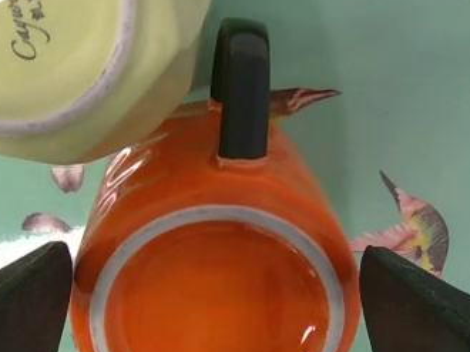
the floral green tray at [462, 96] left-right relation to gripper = right
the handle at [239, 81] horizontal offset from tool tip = right: 0.7 centimeters
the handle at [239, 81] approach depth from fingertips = 4.0 centimeters
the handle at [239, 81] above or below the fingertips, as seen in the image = above
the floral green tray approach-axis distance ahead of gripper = 9.1 centimeters
